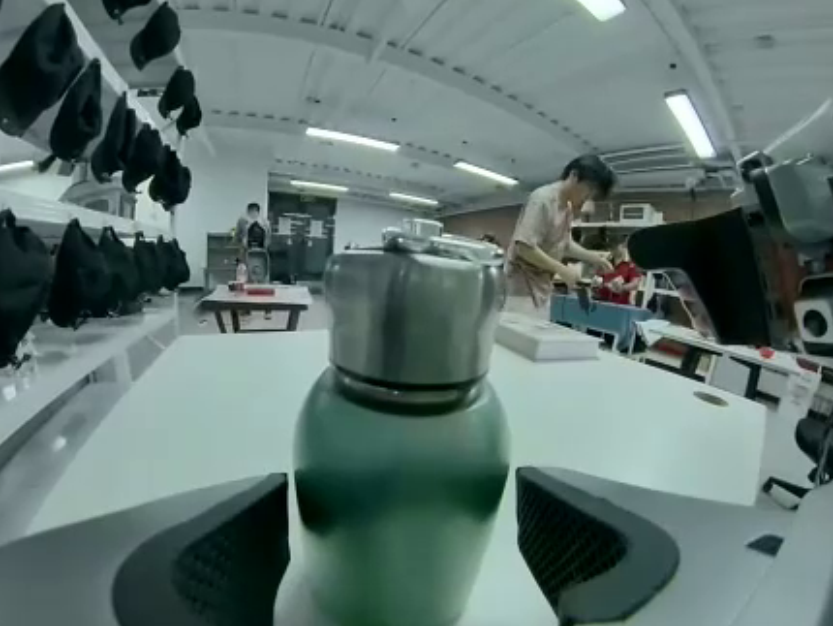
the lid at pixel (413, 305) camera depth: 56 millimeters.
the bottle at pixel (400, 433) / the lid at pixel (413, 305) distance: 27 millimeters.
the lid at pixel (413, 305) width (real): 38 millimeters.
